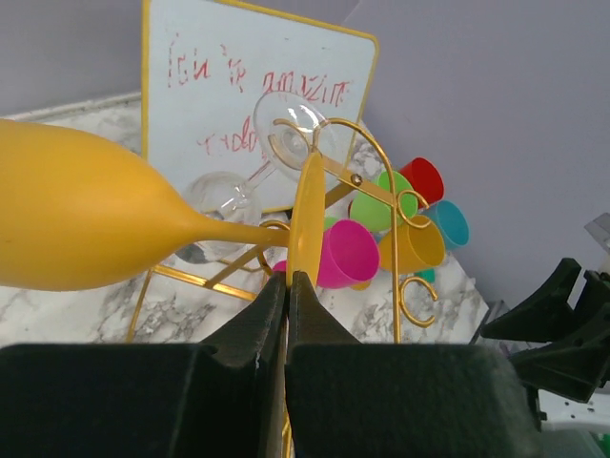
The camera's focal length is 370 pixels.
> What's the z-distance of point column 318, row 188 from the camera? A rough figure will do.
18 centimetres or so.
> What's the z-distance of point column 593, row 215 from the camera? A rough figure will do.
71 centimetres or so.
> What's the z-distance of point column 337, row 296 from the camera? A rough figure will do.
65 centimetres or so.
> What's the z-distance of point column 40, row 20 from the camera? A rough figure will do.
39 centimetres or so.
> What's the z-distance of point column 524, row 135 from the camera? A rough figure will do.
72 centimetres or so.
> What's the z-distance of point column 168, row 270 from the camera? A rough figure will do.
45 centimetres or so.
